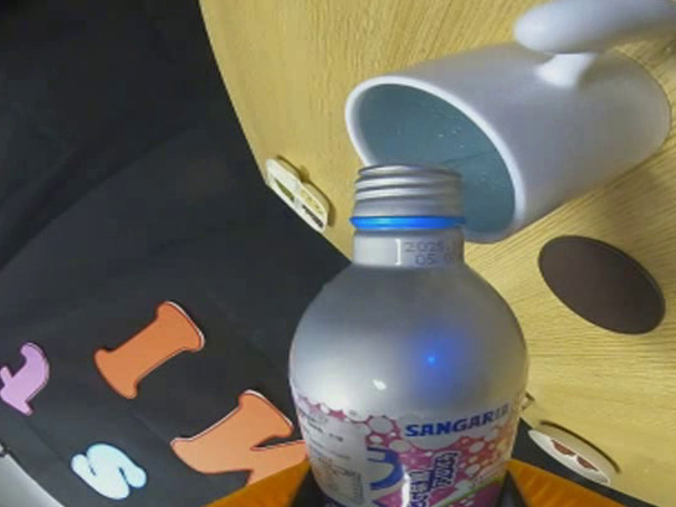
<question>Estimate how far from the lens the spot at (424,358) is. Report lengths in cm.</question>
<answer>Around 8.2 cm.</answer>
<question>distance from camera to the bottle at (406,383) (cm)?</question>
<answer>About 8.1 cm.</answer>
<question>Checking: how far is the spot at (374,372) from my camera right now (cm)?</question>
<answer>I'd estimate 8.3 cm.</answer>
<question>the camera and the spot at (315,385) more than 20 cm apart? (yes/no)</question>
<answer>No.</answer>
